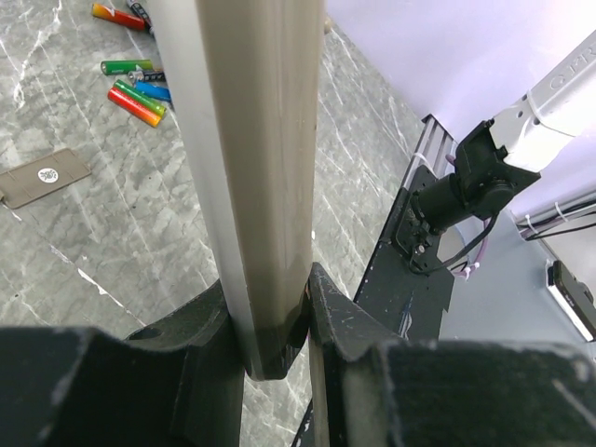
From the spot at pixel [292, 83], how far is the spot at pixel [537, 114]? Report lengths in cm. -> 38.2 cm
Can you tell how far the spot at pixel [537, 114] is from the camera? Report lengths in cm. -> 34.3 cm
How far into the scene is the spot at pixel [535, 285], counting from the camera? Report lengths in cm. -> 65.6 cm
